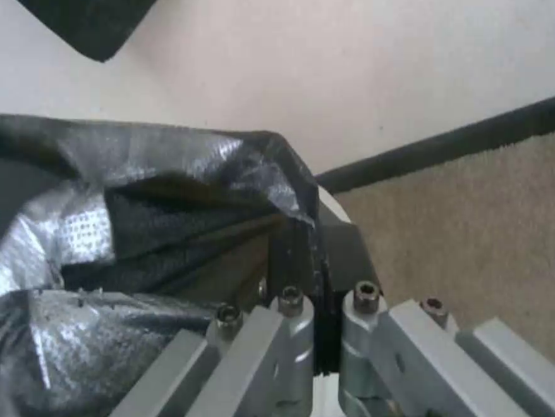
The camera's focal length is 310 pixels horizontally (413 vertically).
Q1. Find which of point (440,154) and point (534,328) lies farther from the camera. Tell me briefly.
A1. I'd go with point (440,154).

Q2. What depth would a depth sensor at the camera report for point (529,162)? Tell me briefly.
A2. Roughly 49 cm.

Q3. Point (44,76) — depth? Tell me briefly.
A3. Its depth is about 43 cm.

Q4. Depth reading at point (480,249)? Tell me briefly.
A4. Estimated at 48 cm.

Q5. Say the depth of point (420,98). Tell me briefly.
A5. Its depth is about 47 cm.

